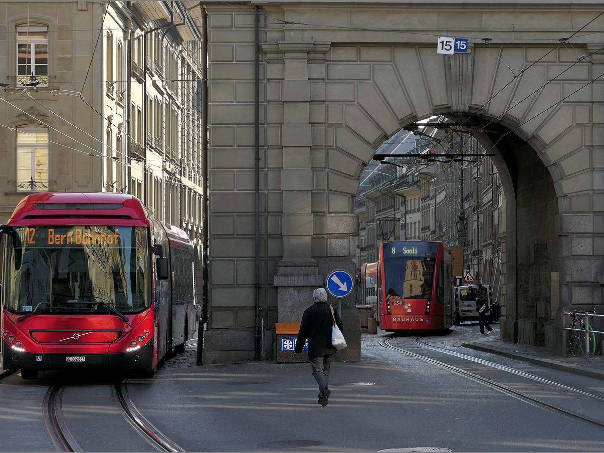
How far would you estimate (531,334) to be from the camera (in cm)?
2671

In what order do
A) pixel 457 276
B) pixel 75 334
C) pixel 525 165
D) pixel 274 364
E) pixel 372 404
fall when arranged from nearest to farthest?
pixel 372 404 → pixel 75 334 → pixel 274 364 → pixel 525 165 → pixel 457 276

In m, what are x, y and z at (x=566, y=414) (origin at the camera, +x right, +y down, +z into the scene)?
(3.28, 2.33, 12.24)

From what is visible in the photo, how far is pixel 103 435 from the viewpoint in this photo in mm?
11042

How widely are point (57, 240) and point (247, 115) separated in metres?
6.28

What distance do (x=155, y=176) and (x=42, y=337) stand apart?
37.9m

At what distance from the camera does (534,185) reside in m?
26.5

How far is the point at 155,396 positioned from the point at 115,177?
28.7 m

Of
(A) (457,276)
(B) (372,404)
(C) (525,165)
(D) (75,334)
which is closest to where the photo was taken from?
(B) (372,404)

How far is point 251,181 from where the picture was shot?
21.8 m

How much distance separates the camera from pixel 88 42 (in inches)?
1569

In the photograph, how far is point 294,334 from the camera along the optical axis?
20.6 metres

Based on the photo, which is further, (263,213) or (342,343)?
(263,213)

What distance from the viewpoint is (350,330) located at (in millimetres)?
21224

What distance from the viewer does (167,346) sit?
21.1 meters

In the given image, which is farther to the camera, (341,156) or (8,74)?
(8,74)

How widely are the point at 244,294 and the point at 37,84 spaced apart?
18.7m

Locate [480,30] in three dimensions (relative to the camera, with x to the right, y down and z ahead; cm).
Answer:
(395, -433, 2180)

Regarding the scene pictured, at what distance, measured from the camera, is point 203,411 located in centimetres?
1308

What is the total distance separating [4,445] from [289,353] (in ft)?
35.2

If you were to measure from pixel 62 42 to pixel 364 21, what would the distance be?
68.7 feet

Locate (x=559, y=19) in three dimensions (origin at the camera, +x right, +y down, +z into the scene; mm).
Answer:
(5708, -4592, 21872)

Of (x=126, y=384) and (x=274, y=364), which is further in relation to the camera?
(x=274, y=364)
